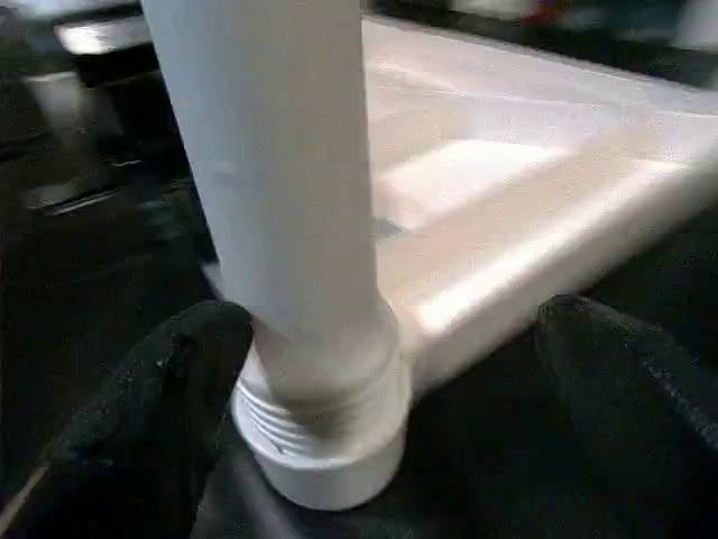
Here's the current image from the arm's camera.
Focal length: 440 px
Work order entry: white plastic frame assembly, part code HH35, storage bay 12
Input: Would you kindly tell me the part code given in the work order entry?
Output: HH35
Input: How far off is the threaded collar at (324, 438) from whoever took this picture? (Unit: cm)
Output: about 12.5cm
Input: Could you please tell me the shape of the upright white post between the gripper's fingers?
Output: Cylindrical, like a tube
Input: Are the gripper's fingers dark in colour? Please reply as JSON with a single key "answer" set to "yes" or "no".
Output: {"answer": "yes"}
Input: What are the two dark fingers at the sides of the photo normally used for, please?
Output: Gripping and holding objects
